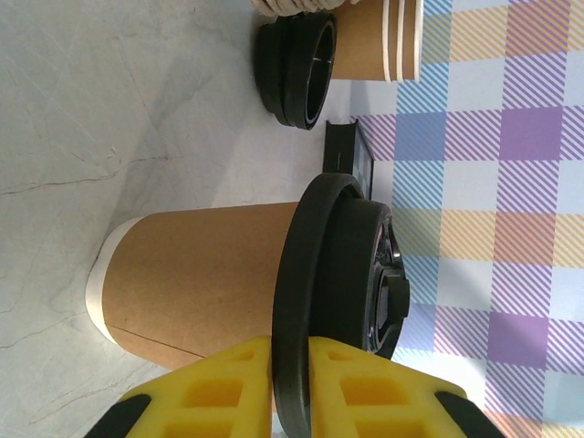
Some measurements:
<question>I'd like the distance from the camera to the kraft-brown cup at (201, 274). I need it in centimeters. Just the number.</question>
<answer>12.2</answer>
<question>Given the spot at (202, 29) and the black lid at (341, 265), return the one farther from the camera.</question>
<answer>spot at (202, 29)</answer>
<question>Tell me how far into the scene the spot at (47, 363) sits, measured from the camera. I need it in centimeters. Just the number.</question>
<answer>13.1</answer>
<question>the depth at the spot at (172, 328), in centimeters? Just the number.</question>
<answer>12.5</answer>
